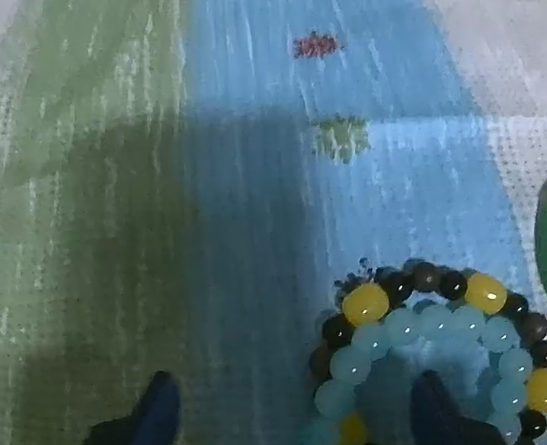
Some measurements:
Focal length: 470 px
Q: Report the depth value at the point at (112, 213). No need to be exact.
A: approximately 158 mm
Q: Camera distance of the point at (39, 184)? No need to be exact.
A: approximately 164 mm
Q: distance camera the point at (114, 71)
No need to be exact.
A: approximately 190 mm
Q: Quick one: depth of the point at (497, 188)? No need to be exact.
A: approximately 158 mm
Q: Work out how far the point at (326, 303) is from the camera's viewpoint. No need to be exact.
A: approximately 142 mm
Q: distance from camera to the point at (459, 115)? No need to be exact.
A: approximately 173 mm
